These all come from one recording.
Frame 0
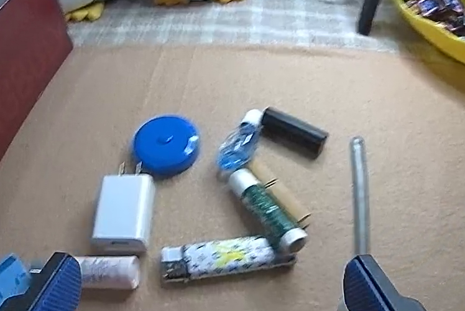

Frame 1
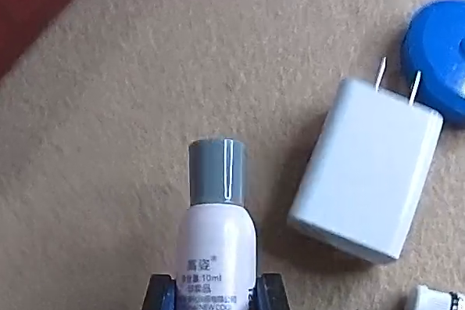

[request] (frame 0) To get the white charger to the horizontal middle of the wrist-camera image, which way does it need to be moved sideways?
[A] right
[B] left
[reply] A
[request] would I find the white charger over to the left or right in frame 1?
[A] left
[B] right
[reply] B
